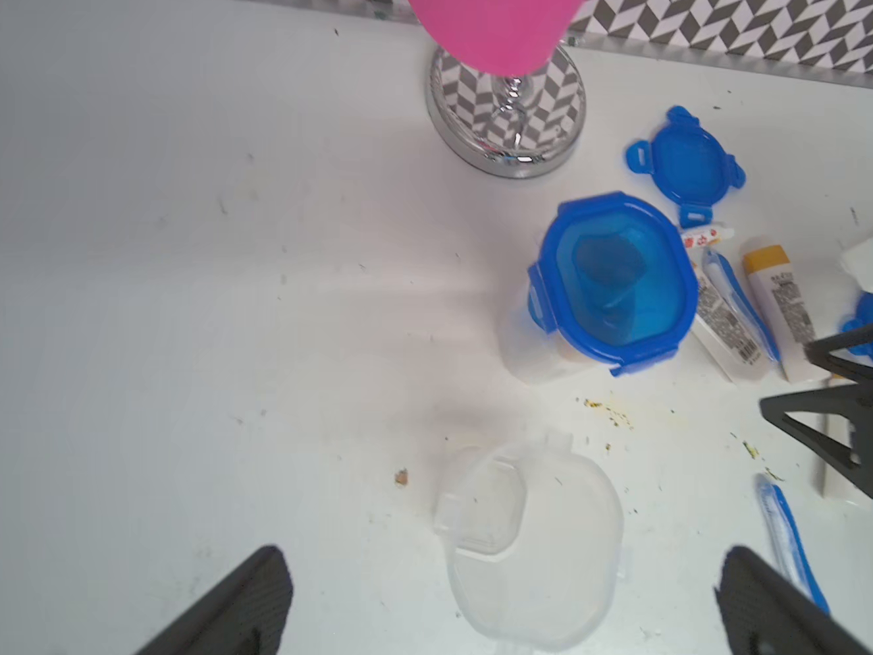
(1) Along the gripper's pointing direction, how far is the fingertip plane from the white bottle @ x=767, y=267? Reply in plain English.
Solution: Along the tool axis, the white bottle @ x=767, y=267 sits beyond the tool tip by 31.6 cm.
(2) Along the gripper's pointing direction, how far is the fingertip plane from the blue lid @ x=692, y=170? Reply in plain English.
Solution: Along the tool axis, the blue lid @ x=692, y=170 sits beyond the tool tip by 38.0 cm.
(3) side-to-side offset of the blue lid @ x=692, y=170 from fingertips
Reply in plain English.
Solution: Measured left/right from the fingertips, the blue lid @ x=692, y=170 sits 20.3 cm to the right.
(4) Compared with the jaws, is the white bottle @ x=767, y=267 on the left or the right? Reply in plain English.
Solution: The side of the gripper that the white bottle @ x=767, y=267 is on is the right.
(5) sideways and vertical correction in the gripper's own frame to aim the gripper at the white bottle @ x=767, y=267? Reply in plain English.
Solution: In the gripper frame, pointing the fingers straight at the white bottle @ x=767, y=267 calls for a shift of 25.8 cm to the right and 6.3 cm down.
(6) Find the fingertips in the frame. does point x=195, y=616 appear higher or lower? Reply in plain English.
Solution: In the frame, point x=195, y=616 appears lower than the fingertips.
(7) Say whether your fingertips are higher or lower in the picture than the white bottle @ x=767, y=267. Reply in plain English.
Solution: In the picture, the fingertips appear lower than the white bottle @ x=767, y=267.
